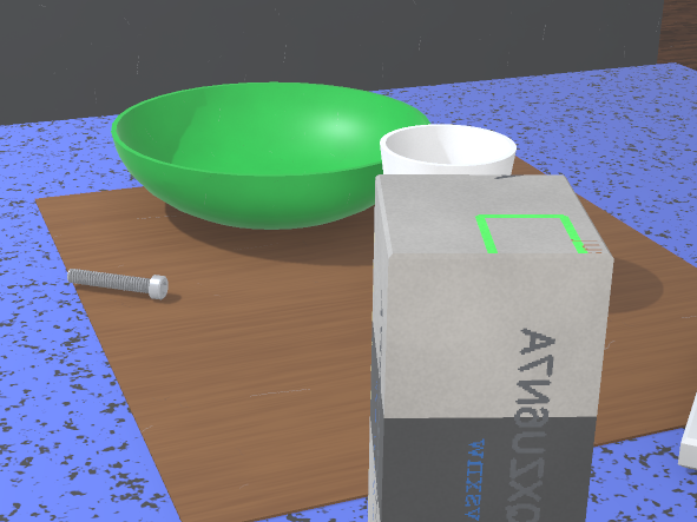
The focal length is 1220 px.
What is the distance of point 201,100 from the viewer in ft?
2.68

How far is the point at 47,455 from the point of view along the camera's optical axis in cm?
49.9

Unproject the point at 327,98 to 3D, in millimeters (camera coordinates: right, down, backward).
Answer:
(-14, -110, -827)

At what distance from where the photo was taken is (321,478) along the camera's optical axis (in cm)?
48.3

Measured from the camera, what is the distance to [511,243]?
0.23m

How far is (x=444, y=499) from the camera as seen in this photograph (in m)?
0.24

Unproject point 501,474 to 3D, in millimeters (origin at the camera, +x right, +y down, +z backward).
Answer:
(30, 42, -241)

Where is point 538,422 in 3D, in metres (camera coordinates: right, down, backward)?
(0.037, 0.031, -0.236)

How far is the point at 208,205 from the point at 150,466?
0.714 feet

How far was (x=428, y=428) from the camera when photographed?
0.24 m

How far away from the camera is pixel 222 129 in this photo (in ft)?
2.69

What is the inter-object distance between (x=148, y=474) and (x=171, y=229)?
0.854 ft

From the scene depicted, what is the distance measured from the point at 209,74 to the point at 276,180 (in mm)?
372

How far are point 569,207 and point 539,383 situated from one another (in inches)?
1.45

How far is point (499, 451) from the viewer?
0.24 m

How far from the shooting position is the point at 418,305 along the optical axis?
0.23 m

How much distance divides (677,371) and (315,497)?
197 mm
